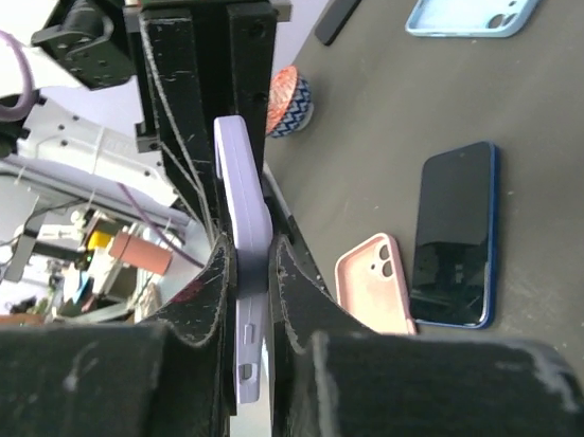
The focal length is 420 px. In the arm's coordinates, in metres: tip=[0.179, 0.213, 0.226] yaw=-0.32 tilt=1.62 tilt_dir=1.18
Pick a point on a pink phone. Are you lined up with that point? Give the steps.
Pink phone: at (368, 273)
Where the gripper would land, going straight down: (566, 370)
Gap right in the image ≈ -0.127 m
Gap up in the image ≈ 0.134 m
Image right, in the arm's axes = (cos(yaw), sin(yaw)) = (cos(-0.32), sin(-0.32)) = (0.949, -0.315)
Image up, in the arm's axes = (-sin(yaw), cos(yaw)) = (0.315, 0.949)
Move = gap right × image right + gap up × image up = -0.127 × (0.949, -0.315) + 0.134 × (0.315, 0.949) = (-0.078, 0.167) m
New position = tip + move = (0.179, 0.213) + (-0.078, 0.167) = (0.101, 0.380) m
Distance to move = √((-0.078)² + 0.167²) = 0.184 m
Lined up (within 0.02 m)? 0.184 ≥ 0.02, so no
